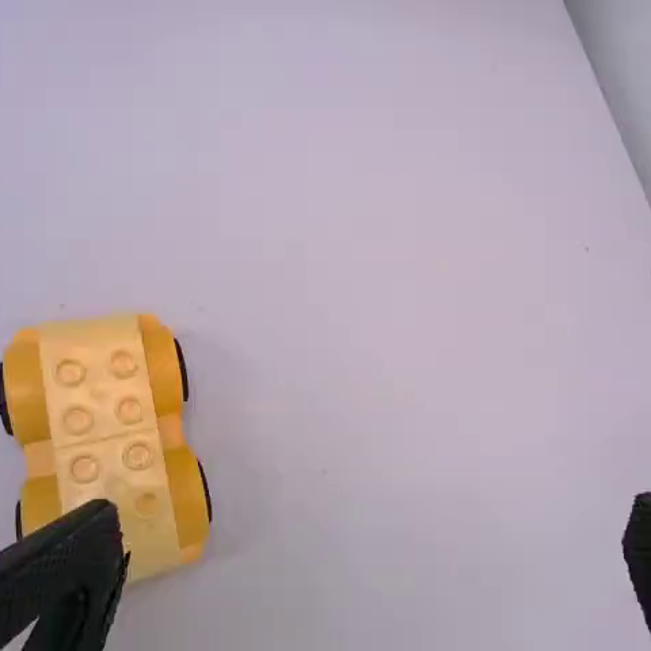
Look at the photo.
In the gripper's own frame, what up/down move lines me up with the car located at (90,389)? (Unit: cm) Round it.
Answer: It's 2 centimetres down.
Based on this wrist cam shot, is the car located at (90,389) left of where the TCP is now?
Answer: yes
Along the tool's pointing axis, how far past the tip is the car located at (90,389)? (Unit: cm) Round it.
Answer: 8 centimetres more.
